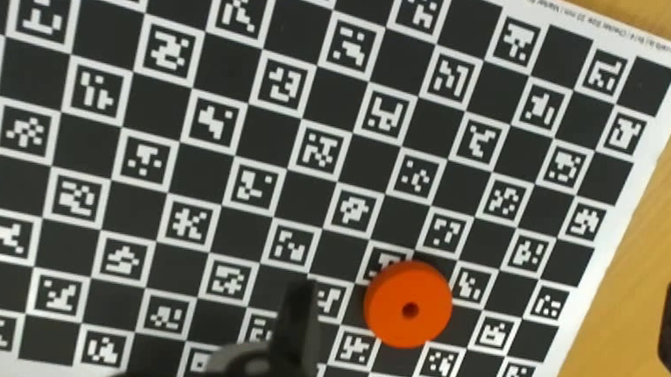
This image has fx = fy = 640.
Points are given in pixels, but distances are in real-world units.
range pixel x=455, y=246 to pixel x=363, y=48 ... 3.6 in
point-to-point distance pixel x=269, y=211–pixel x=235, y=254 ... 0.9 in
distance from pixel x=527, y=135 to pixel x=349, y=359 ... 4.7 in
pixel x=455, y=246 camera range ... 10.5 in
